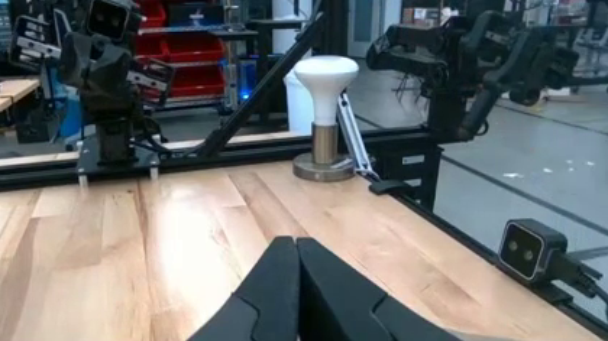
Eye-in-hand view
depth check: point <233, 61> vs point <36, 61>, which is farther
Point <233, 61>.
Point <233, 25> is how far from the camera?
About 395.3 centimeters.
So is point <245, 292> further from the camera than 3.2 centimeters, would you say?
Yes.
